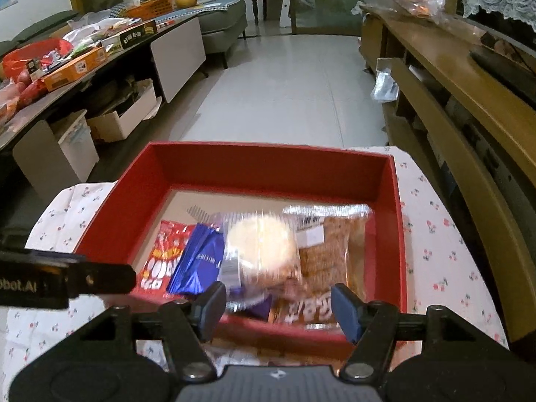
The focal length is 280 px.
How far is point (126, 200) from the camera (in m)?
0.278
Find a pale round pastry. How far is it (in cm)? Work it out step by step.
Location: (263, 242)
Endpoints: (226, 247), (295, 240)
Apparent size = √((295 − 226)² + (247 − 240)²) = 69 px
Physical size ≈ 5.5 cm
Depth = focal length × physical size ÷ apparent size = 280 × 5.5 ÷ 69 = 22.3 cm
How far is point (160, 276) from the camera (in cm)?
24.5
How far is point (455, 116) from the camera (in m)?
0.370
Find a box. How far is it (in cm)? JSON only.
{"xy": [109, 128], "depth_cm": 71.5}
